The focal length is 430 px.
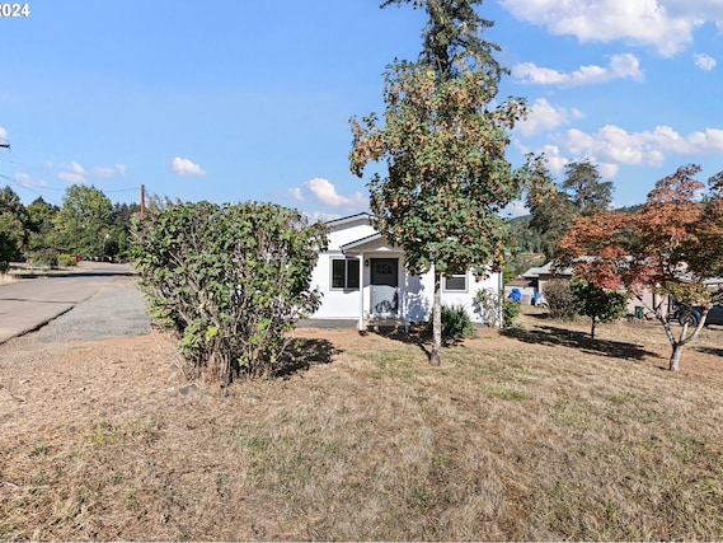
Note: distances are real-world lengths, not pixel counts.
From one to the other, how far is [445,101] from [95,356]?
8.13 metres

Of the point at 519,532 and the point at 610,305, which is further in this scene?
the point at 610,305

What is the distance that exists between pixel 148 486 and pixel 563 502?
3.24m

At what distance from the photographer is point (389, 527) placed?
2967 millimetres

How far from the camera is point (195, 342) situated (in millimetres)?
5606

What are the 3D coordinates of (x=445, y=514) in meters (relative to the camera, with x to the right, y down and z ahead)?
(0.61, 1.76, 3.12)

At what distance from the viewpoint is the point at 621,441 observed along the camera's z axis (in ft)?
14.7

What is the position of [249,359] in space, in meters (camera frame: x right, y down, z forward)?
(-1.58, 1.25, 6.22)

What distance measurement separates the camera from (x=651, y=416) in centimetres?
539

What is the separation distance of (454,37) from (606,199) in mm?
30093

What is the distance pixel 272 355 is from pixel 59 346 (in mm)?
5868

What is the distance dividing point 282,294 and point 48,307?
565 inches

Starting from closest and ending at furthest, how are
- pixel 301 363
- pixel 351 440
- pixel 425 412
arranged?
pixel 351 440, pixel 425 412, pixel 301 363

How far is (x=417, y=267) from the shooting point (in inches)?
332

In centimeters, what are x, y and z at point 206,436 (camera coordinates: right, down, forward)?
(-157, 168, 446)

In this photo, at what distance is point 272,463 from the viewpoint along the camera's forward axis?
12.7 feet

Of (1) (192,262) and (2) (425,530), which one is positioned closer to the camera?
(2) (425,530)

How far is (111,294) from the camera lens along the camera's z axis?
2221 cm

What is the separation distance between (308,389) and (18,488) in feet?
11.3

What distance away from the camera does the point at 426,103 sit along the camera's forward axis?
8160mm

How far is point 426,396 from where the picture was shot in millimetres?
6124

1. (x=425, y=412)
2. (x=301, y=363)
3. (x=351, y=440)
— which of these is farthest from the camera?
(x=301, y=363)

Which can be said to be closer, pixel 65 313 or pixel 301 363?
pixel 301 363
